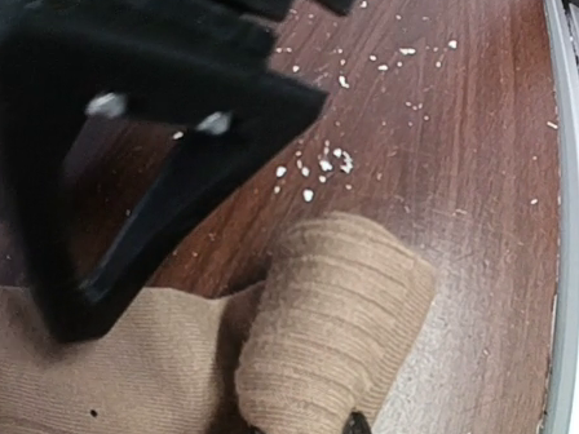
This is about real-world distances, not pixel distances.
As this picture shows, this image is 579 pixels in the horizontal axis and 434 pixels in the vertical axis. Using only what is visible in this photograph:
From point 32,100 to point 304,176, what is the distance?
0.114m

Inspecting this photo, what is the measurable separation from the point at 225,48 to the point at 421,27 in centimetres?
18.8

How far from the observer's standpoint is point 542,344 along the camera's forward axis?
0.439 ft

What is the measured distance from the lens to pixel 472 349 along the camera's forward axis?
0.426ft

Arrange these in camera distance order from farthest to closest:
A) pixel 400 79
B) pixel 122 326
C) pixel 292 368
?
pixel 400 79, pixel 122 326, pixel 292 368

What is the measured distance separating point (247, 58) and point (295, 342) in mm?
55

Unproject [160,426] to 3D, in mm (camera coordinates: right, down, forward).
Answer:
(-32, 52, 96)

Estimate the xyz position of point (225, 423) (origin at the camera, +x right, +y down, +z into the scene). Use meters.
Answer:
(-0.016, 0.051, 0.099)

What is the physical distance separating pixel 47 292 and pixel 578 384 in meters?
0.167

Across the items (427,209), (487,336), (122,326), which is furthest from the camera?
(427,209)

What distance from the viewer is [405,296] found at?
0.098 m

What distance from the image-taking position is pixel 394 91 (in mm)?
182

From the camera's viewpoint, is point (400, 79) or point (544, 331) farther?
point (400, 79)

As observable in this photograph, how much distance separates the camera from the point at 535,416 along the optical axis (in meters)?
0.121

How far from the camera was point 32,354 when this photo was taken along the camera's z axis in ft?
0.322

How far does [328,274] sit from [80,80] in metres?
0.064

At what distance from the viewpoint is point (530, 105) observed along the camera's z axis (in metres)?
0.195

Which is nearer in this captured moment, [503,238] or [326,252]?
[326,252]

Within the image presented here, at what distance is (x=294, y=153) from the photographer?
0.158 metres

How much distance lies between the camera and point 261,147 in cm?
8.1

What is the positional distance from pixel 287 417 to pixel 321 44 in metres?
0.165

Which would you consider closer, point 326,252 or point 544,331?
point 326,252

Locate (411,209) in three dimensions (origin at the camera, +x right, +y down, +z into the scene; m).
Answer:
(0.044, -0.003, 0.153)
